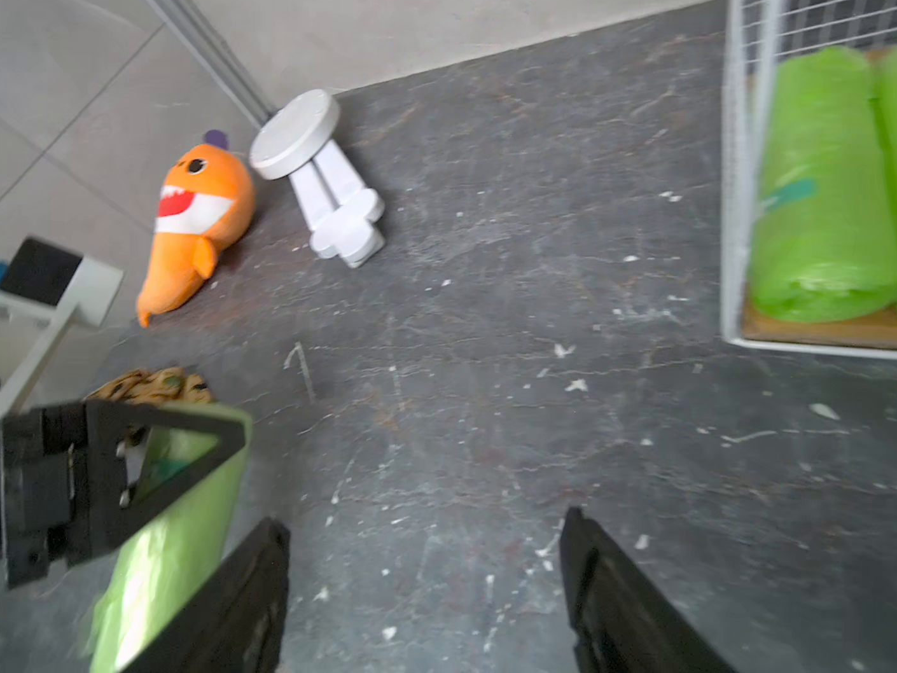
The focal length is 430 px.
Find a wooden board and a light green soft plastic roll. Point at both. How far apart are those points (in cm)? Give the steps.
Wooden board: pixel (881, 329), depth: about 19.4 cm
Light green soft plastic roll: pixel (826, 250), depth: about 18.0 cm
Difference across the image: about 5.0 cm
Depth difference = 19.4 - 18.0 = 1.4 cm
Distance = sqrt(difference across the image^2 + depth difference^2) = sqrt(5.0^2 + 1.4^2) = 5.2 cm
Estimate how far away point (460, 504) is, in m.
0.256
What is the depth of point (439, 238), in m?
0.381
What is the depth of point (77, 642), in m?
0.343
